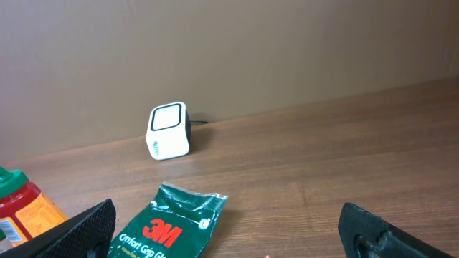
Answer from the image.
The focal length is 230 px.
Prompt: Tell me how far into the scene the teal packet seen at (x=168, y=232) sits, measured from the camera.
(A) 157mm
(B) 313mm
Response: B

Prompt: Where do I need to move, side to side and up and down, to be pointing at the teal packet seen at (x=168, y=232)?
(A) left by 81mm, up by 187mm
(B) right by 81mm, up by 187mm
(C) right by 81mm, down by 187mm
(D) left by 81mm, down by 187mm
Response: D

